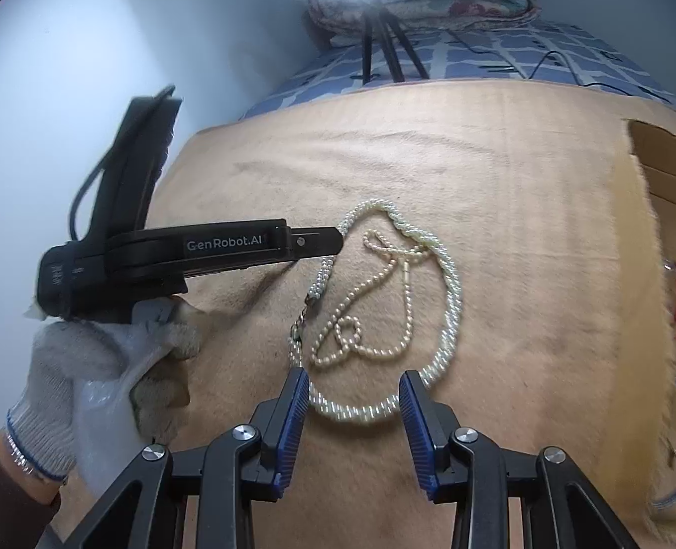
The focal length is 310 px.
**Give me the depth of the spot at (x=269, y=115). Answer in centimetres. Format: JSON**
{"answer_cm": 49.0}

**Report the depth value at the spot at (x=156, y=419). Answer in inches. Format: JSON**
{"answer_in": 5.2}

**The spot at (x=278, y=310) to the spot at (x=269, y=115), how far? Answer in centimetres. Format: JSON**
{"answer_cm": 42.5}

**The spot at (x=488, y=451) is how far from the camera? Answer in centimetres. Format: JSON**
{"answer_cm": 6.2}

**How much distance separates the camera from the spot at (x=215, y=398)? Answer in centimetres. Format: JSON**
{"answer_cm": 18.8}

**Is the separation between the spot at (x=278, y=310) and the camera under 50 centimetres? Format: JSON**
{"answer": true}

